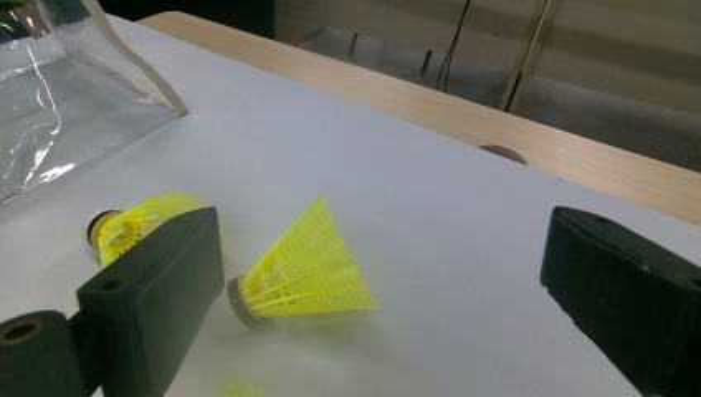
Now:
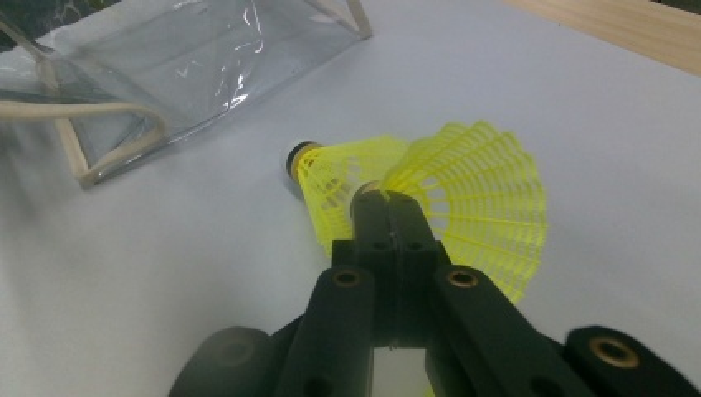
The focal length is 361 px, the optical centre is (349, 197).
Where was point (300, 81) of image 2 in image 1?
[112, 157]
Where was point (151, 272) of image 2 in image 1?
out of view
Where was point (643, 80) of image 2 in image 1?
[401, 134]
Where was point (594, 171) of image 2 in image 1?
[372, 203]
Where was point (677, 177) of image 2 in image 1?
[425, 200]
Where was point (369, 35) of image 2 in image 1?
[185, 112]
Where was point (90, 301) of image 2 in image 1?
out of view
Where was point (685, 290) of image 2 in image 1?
[434, 279]
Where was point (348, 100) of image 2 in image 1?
[163, 169]
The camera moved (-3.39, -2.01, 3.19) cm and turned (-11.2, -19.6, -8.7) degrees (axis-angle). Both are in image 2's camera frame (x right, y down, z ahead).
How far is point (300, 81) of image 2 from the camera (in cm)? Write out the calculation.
In image 1: (112, 157)
Lens distortion: small
Corrected for the turn = (112, 157) rotated by (11.2, 19.6, 8.7) degrees = (267, 70)
Disparity in x = 267 - 300 = -33 px
Pixels from centre = 267 - 349 = -82 px
Depth = (focal length × move right - pixels from centre × move ahead) / disparity = (361 × (-3.39) - (-82) × 3.19) / (-33) = (-1223.79 - (-261.58)) / (-33) = -962.21 / (-33) = 29.2 cm
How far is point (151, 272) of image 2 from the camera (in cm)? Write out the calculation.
In image 1: out of view, so can't triangulate
Estimated depth ≈ 20.3 cm
